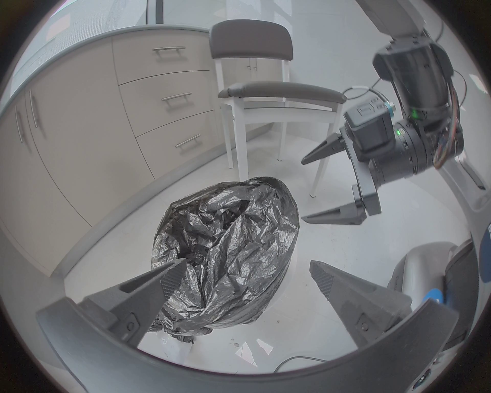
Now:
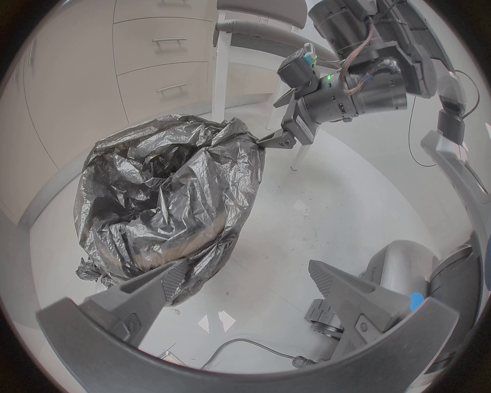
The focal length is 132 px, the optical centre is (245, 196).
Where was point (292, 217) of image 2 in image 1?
[321, 244]
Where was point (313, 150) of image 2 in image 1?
[326, 171]
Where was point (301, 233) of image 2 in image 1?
[332, 257]
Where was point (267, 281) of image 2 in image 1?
[310, 305]
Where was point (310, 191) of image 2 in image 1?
hidden
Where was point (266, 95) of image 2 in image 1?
[269, 125]
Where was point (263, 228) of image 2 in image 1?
[298, 260]
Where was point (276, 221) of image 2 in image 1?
[308, 251]
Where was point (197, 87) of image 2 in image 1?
[209, 135]
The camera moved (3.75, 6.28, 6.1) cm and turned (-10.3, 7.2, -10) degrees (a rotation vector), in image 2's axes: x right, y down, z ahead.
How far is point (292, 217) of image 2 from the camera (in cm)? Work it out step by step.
In image 1: (321, 244)
Lens distortion: too large to triangulate
Estimated depth ≈ 41.9 cm
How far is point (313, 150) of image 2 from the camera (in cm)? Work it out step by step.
In image 1: (326, 171)
Lens distortion: too large to triangulate
Estimated depth ≈ 72.1 cm
